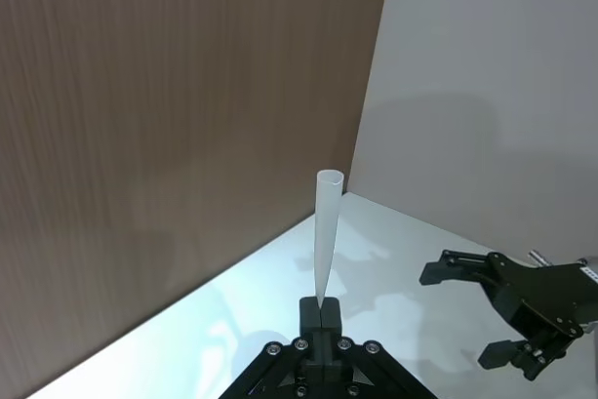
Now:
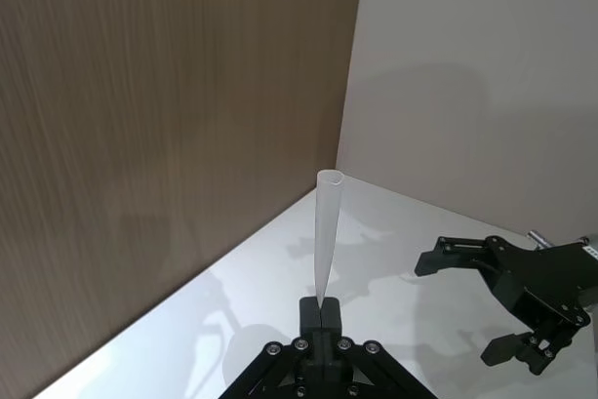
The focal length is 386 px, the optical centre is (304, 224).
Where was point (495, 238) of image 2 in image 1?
[496, 254]
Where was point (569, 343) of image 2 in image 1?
[563, 355]
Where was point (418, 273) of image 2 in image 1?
[422, 282]
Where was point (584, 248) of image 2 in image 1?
[582, 268]
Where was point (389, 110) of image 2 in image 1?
[402, 135]
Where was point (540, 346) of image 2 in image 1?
[534, 353]
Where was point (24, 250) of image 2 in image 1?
[58, 243]
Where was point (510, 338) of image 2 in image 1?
[506, 343]
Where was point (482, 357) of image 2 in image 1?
[479, 361]
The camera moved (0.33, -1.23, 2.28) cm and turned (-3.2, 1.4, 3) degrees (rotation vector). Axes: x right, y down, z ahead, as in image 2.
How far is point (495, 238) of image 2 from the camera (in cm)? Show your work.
Same point in image 1: (496, 254)
Lens distortion: small
With the camera's turn undone = (496, 254) rotated by (3.2, -1.4, -3) degrees = (485, 222)
Shift in y = 222 - 238 = -16 px
Pixels from centre = 222 - 224 = -2 px
Depth = (focal length · move down - pixels from centre · move ahead) / shift = (386 · (-1.23) - (-2) · 2.28) / (-16) = (-474.78 - (-4.56)) / (-16) = -470.22 / (-16) = 29.4 cm
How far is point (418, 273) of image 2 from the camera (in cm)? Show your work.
Same point in image 1: (422, 282)
Lens distortion: small
With the camera's turn undone = (422, 282) rotated by (3.2, -1.4, -3) degrees = (413, 254)
Shift in y = 254 - 273 = -19 px
Pixels from centre = 254 - 224 = 30 px
Depth = (focal length · move down - pixels from centre · move ahead) / shift = (386 · (-1.23) - 30 · 2.28) / (-19) = (-474.78 - 68.4) / (-19) = -543.18 / (-19) = 28.6 cm
